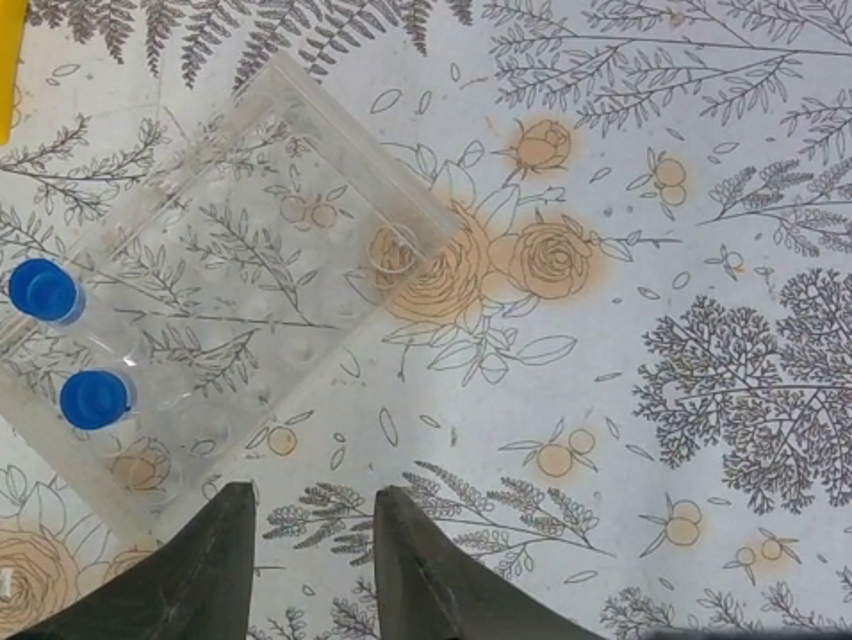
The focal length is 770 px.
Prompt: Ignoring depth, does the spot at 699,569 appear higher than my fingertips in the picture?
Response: No

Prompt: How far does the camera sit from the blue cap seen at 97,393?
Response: 16.5 centimeters

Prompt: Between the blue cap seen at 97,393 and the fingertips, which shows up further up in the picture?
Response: The blue cap seen at 97,393

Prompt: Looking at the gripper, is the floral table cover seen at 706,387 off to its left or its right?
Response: Right

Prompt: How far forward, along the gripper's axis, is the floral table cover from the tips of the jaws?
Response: 8.8 centimeters

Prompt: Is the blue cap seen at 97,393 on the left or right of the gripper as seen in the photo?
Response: Left

